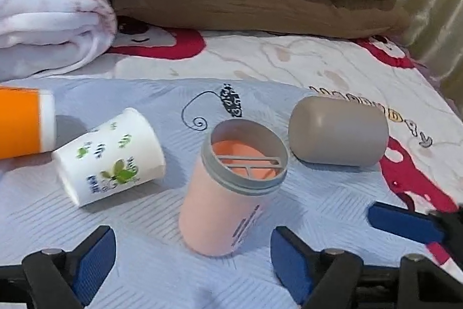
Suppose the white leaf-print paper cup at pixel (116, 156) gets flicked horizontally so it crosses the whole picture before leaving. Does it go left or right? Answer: right
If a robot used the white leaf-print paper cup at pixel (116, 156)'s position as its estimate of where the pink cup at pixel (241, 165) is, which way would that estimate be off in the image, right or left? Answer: left
